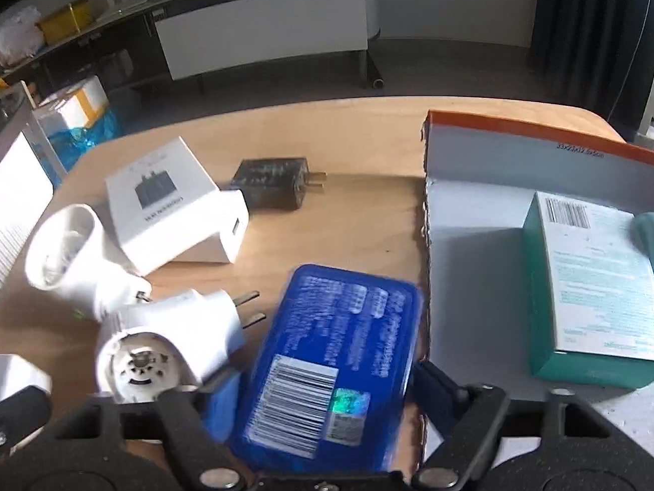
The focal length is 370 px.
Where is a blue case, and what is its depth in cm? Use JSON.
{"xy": [322, 402], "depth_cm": 12.3}
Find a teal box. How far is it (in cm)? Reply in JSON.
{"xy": [597, 321], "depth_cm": 12.7}
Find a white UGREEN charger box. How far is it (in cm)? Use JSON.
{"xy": [169, 210], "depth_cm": 16.6}
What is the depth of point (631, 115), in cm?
78.7
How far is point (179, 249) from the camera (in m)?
0.18
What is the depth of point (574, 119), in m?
0.29
